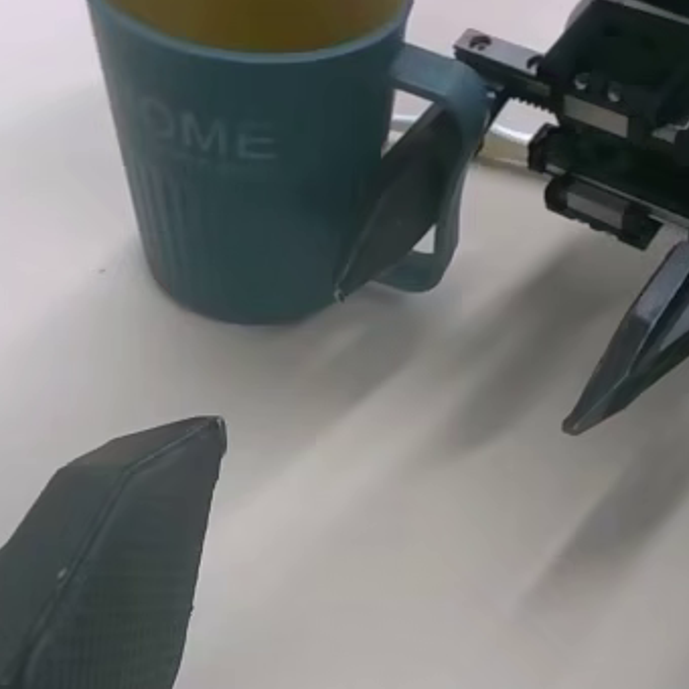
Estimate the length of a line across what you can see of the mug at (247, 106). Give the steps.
Actual size: about 8.7 cm
Edge pixels: (119, 137), (446, 58)
Apparent size = sqrt((446 - 119)^2 + (137 - 58)^2) = 336 px
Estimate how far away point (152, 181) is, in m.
0.210
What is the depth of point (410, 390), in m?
0.250
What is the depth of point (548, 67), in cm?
21.1
